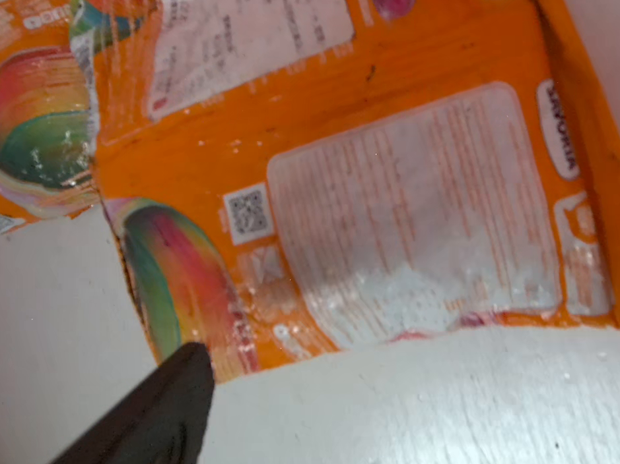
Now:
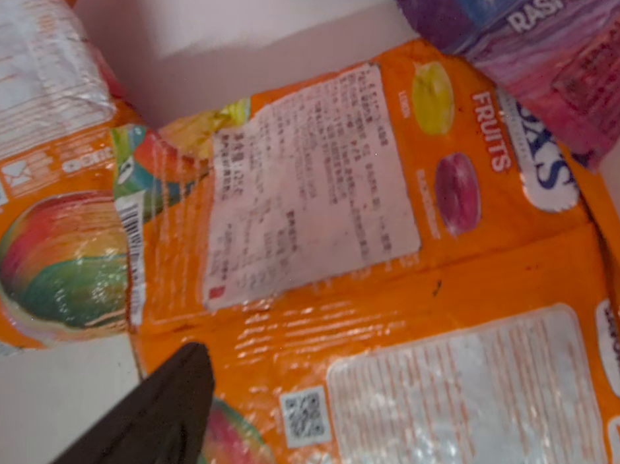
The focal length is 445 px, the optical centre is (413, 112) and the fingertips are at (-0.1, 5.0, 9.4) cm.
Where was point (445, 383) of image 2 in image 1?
[383, 171]
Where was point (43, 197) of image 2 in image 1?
[8, 54]
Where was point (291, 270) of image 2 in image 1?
[227, 70]
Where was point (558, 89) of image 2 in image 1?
out of view
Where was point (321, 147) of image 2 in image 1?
out of view
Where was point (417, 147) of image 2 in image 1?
out of view
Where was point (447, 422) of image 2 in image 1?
[387, 209]
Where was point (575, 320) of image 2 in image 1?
[515, 99]
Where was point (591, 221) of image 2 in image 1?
out of view
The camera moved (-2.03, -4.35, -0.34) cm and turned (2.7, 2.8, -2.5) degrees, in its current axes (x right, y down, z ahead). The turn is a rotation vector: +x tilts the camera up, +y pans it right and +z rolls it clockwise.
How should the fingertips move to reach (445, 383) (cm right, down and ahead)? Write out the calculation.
Match in image 1: (383, 171)
Lens distortion: small
With the camera's turn undone = (383, 171) rotated by (-2.7, -2.8, 2.5) degrees = (358, 191)
Disparity in y = 191 - 383 = -192 px
Pixels from centre = 191 - 112 = 79 px
Depth = (focal length * move down - pixels from centre * move ahead) / disparity = (445 * (-4.35) - 79 * (-0.34)) / (-192) = (-1935.75 - (-26.86)) / (-192) = -1908.89 / (-192) = 9.9 cm
Right of the camera ≈ 0.7 cm
Down from the camera ≈ 5.7 cm
Offset = (right, down, depth) - fingertips = (0.7, 5.7, 9.9) - (-0.1, 5.0, 9.4) = (0.8, 0.7, 0.5) cm
Between the fingers? yes
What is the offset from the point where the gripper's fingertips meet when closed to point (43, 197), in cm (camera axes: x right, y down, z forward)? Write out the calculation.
Match in image 1: (8, 54)
Lens distortion: small
With the camera's turn undone = (8, 54) rotated by (-2.7, -2.8, 2.5) degrees = (-28, 54)
Disparity in y = 54 - 197 = -143 px
Pixels from centre = 54 - 112 = -58 px
Depth = (focal length * move down - pixels from centre * move ahead) / disparity = (445 * (-4.35) - (-58) * (-0.34)) / (-143) = (-1935.75 - 19.72) / (-143) = -1955.47 / (-143) = 13.7 cm
Right of the camera = (x - centre x) * depth / focal length = (43 - 413) * 13.7 / 445 = -11.4 cm
Down from the camera = (y - centre y) * depth / focal length = (197 - 112) * 13.7 / 445 = 2.6 cm
Offset = (right, down, depth) - fingertips = (-11.4, 2.6, 13.7) - (-0.1, 5.0, 9.4) = (-11.3, -2.4, 4.3) cm
Between the fingers? no
